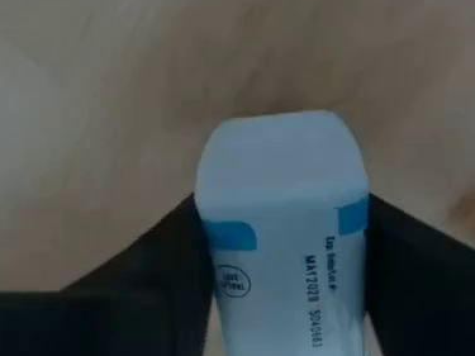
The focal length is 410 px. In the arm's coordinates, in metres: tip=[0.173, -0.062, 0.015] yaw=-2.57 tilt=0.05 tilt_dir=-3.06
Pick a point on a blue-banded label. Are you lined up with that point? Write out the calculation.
Blue-banded label: pixel (279, 221)
Where the gripper would land: (283, 208)
Gap right in the picture ≈ -0.004 m
Gap up in the picture ≈ 0.014 m (as if seen from straight overhead; perspective puts the point's pixel below the landing spot)
Picture right, in the arm's axes = (cos(yaw), sin(yaw)) = (cos(-2.57), sin(-2.57)) = (-0.841, -0.541)
Picture up, in the arm's axes = (-sin(yaw), cos(yaw)) = (0.541, -0.841)
Move = gap right * picture right + gap up * picture up = -0.004 * (-0.841, -0.541) + 0.014 * (0.541, -0.841) = (0.011, -0.010) m
Goal = tip + move = (0.173, -0.062) + (0.011, -0.010) = (0.184, -0.072) m
Length of the move = sqrt(0.011^2 + (-0.010)^2) = 0.015 m
Lined up (within 0.02 m)? 0.015 < 0.02, so yes
